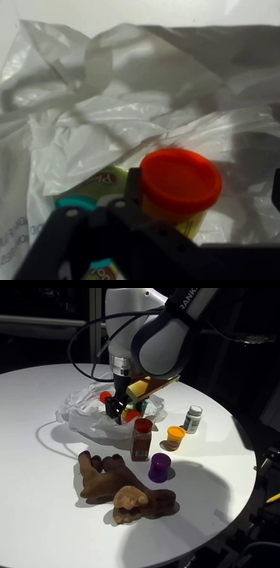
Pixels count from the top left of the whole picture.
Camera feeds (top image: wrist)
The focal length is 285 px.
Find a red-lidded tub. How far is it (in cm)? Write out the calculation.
Location: (181, 182)
Edges: (139, 165), (211, 206)
Span in the image = √((211 − 139)² + (206 − 165)²) = 83 px
Physical span ≈ 4.7 cm
Depth = focal length × physical span / span in the image = 285 × 4.7 / 83 = 16.1 cm
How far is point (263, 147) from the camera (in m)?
0.18
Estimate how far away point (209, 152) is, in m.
0.18
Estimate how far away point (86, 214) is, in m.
0.11
